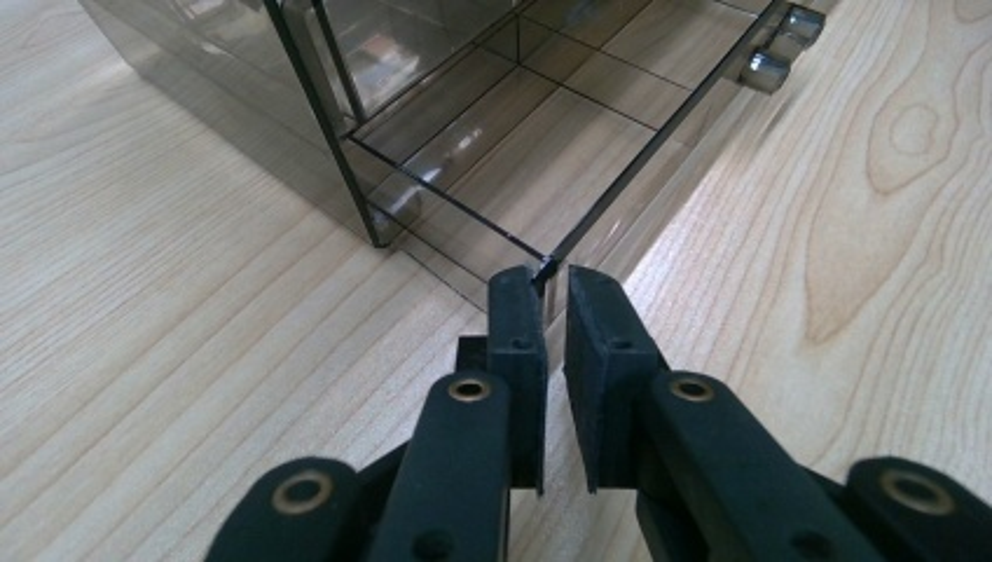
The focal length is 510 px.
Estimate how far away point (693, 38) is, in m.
0.183
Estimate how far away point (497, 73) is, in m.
0.175
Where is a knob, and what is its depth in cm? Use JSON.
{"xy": [766, 71], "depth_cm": 15.9}
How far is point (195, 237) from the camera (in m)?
0.146
